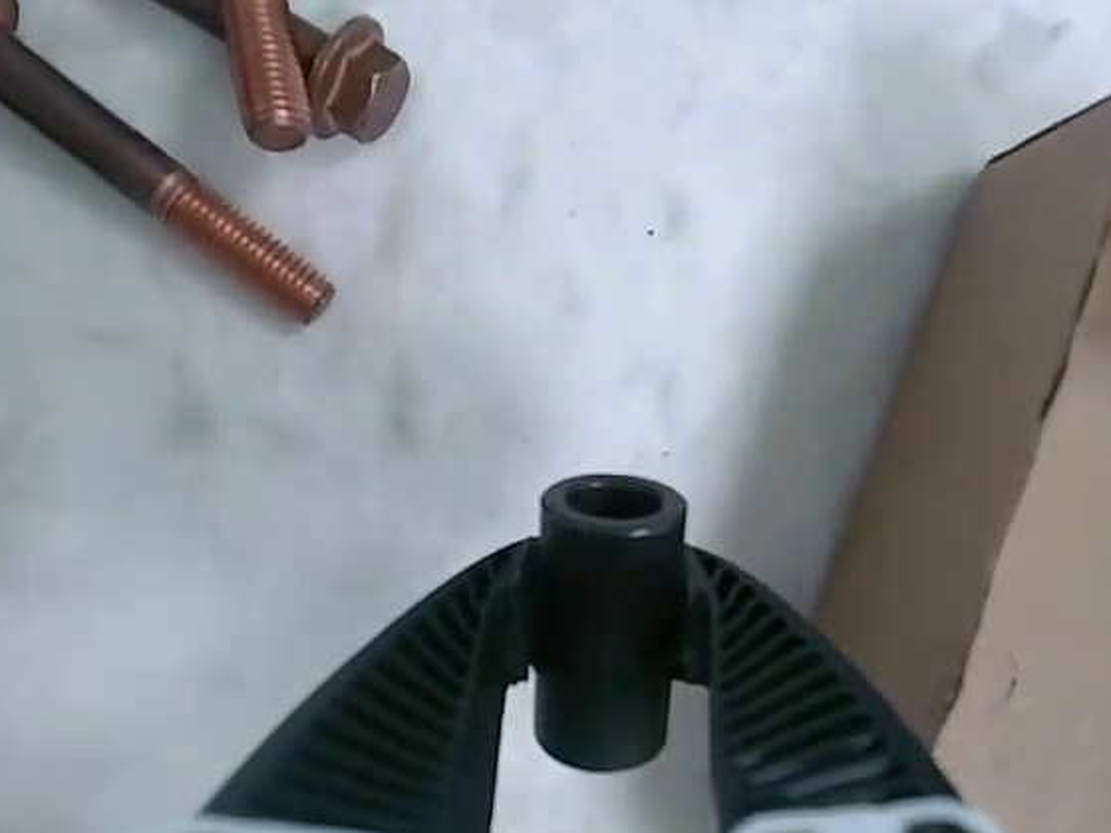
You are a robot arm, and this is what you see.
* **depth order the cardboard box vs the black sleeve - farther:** the cardboard box
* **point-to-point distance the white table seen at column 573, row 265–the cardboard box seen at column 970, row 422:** 8 centimeters
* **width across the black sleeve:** 2 centimeters
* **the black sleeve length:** 4 centimeters
